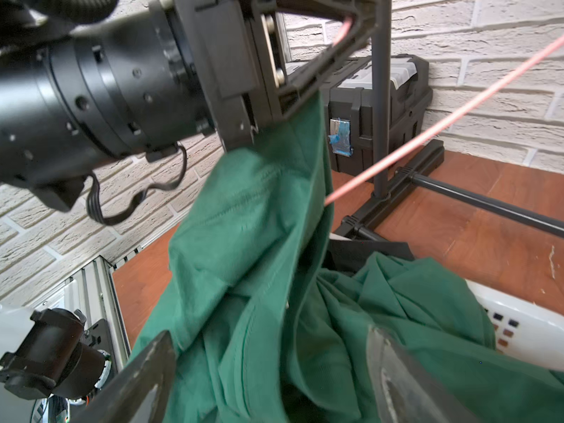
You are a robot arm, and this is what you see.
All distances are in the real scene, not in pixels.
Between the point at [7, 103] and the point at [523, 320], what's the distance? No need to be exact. About 37cm.
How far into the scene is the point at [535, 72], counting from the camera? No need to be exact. About 39cm.
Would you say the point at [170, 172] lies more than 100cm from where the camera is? Nope.
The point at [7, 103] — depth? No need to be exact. About 9cm.
